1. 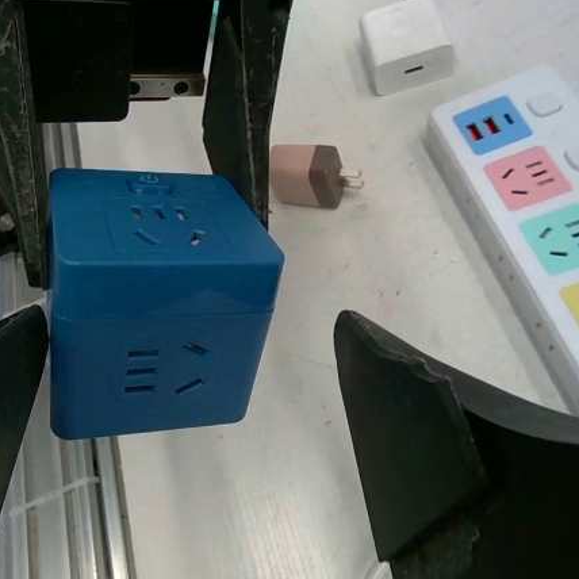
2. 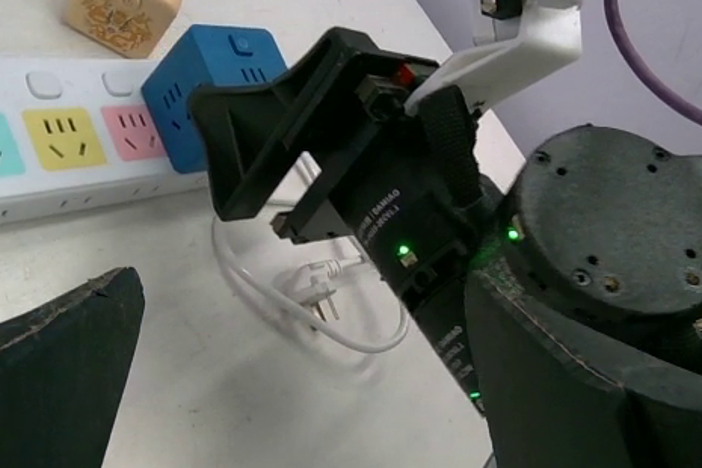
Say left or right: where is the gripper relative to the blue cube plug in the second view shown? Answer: right
